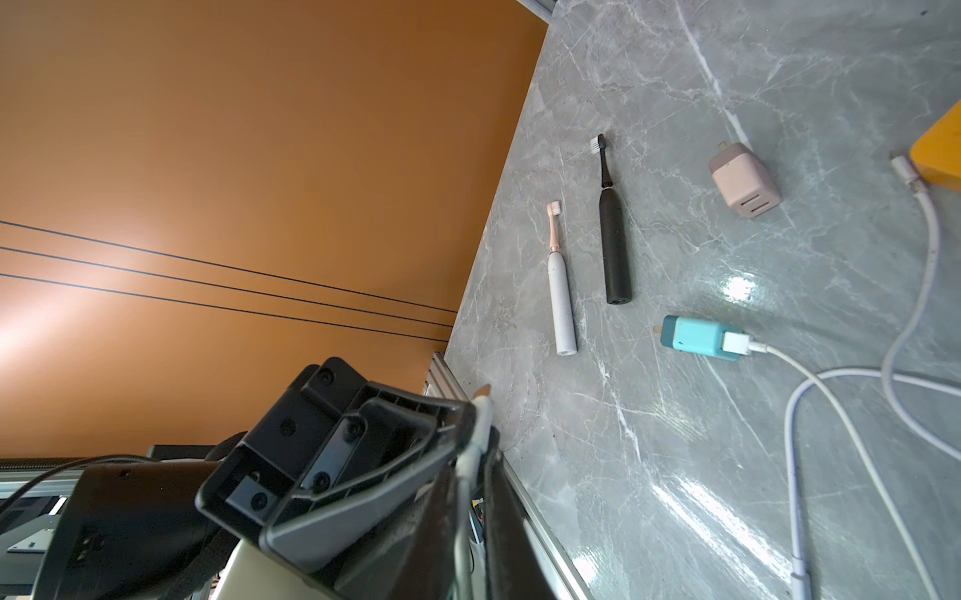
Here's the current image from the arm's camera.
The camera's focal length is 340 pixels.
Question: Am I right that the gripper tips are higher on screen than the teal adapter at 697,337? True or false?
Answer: false

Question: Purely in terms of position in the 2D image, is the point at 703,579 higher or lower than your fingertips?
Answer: lower

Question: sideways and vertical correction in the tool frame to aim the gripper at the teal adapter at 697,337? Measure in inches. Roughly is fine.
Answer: right: 7 in and down: 3 in

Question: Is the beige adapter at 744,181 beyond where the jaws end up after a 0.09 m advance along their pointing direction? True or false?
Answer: true

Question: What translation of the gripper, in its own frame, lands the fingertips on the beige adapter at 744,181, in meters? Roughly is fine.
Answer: right: 0.21 m, up: 0.04 m and forward: 0.21 m

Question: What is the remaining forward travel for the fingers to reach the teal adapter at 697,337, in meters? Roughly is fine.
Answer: 0.17 m

